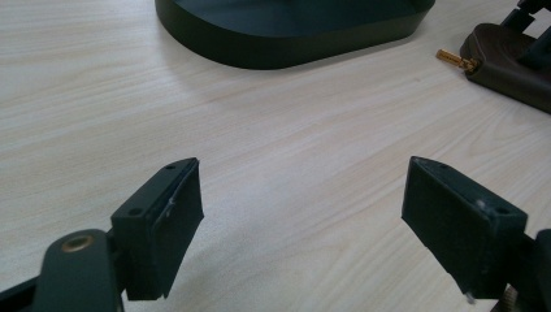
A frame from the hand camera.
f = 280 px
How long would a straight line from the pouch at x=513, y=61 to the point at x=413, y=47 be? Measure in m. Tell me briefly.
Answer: Roughly 0.090 metres.
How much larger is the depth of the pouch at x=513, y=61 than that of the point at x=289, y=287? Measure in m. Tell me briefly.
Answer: Close to 0.129 metres.
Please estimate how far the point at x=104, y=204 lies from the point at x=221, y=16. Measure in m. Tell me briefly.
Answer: About 0.179 metres apart.
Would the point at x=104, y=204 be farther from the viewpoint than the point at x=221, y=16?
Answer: No.
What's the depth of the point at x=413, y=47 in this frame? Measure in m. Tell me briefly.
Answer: Approximately 0.287 metres.
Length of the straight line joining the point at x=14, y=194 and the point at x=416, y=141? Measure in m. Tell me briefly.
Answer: 0.245 metres or so.
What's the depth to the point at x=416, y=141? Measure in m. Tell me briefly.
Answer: Its depth is about 0.213 metres.
